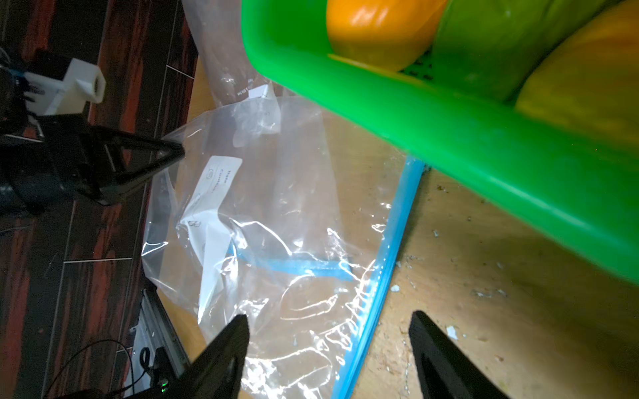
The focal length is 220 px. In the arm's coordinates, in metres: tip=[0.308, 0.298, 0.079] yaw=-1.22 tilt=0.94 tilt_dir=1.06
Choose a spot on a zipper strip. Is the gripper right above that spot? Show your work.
Zipper strip: pixel (380, 276)
Going straight down, the gripper lands at: (397, 297)
Gap right in the image ≈ -0.011 m
Gap up in the image ≈ 0.011 m
Image right, in the arm's axes = (cos(yaw), sin(yaw)) = (cos(-1.22), sin(-1.22)) = (0.344, -0.939)
Image up, in the arm's axes = (-sin(yaw), cos(yaw)) = (0.939, 0.344)
Move = gap right × image right + gap up × image up = -0.011 × (0.344, -0.939) + 0.011 × (0.939, 0.344) = (0.007, 0.014) m
Goal = tip + move = (0.308, 0.298) + (0.007, 0.014) = (0.315, 0.312) m
Distance to move = √(0.007² + 0.014²) = 0.016 m
Lined up (within 0.02 m)? 0.016 < 0.02, so yes
